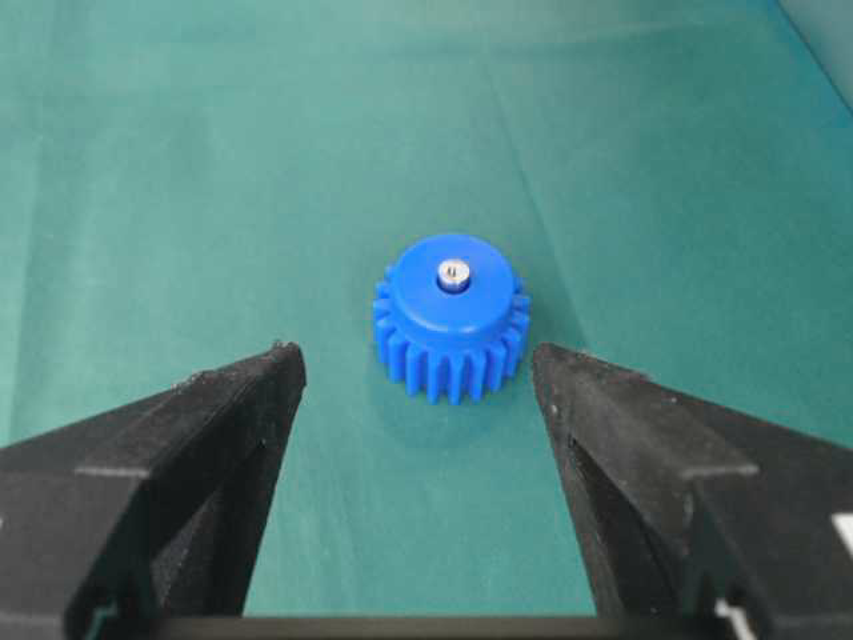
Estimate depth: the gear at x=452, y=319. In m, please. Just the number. 0.330
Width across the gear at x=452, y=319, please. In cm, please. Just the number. 6.2
